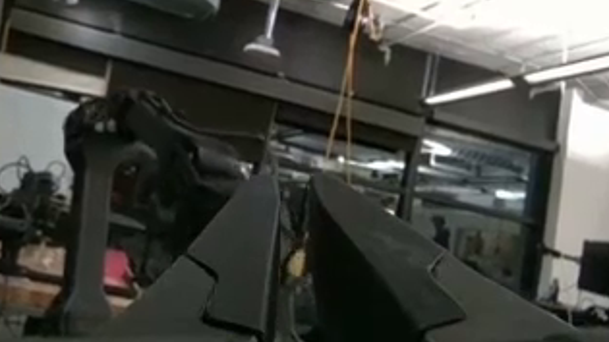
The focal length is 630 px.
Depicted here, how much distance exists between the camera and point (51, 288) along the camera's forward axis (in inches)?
68.39

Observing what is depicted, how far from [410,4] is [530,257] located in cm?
221.1

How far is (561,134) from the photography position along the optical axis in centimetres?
495.5

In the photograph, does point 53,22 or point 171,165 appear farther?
point 53,22

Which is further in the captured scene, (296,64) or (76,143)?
(296,64)

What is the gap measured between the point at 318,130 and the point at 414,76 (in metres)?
0.899

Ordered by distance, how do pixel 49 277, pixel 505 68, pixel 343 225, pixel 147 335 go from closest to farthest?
1. pixel 147 335
2. pixel 343 225
3. pixel 49 277
4. pixel 505 68

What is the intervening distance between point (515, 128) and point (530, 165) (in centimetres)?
36.8

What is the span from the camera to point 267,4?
4.637 m

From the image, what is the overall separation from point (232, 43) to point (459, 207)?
2.135m

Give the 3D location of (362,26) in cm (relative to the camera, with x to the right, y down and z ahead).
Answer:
(42.4, -108.0, 462.4)

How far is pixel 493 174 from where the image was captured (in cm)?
508.2

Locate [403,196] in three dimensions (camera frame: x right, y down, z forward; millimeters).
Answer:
(731, 176, 4877)

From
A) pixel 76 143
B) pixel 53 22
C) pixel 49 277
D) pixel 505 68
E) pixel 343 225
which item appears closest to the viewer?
pixel 343 225

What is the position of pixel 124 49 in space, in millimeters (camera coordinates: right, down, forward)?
(-1291, -872, 4344)

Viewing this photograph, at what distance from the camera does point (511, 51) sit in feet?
14.854

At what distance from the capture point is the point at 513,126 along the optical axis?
499.8cm

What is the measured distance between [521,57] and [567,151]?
86.5 centimetres

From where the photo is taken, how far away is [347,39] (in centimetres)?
481.7

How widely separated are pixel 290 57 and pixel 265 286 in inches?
185.48

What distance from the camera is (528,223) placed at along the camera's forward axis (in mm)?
5097

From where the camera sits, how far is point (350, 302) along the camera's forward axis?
0.281ft

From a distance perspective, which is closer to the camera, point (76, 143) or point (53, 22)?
point (76, 143)
